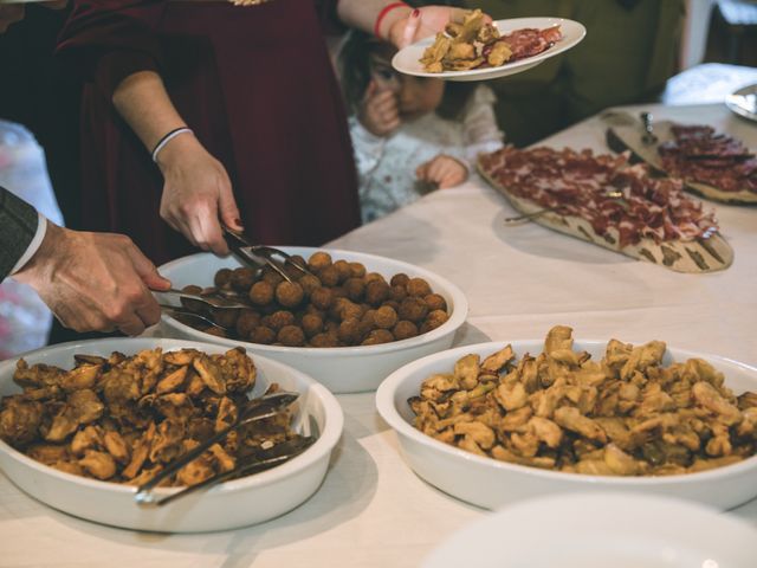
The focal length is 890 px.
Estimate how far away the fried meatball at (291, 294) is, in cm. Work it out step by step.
Opposite edges: (275, 294), (304, 294)
Physical size ≈ 4.0 cm
Size in the image = 304 − 275 = 29 px
Depth = focal length × physical size / size in the image = 890 × 4.0 / 29 = 122.8 cm
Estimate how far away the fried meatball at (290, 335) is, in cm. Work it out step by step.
Opposite edges: (276, 335), (304, 335)
Physical size ≈ 3.6 cm
Size in the image = 304 − 276 = 28 px
Depth = focal length × physical size / size in the image = 890 × 3.6 / 28 = 114.4 cm
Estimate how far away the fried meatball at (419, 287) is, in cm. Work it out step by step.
Opposite edges: (406, 289), (431, 289)
Physical size ≈ 3.6 cm
Size in the image = 431 − 406 = 25 px
Depth = focal length × physical size / size in the image = 890 × 3.6 / 25 = 128.2 cm
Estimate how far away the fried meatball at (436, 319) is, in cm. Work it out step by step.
Opposite edges: (421, 327), (448, 313)
Physical size ≈ 4.0 cm
Size in the image = √((448 − 421)² + (327 − 313)²) = 30 px
Depth = focal length × physical size / size in the image = 890 × 4.0 / 30 = 118.7 cm
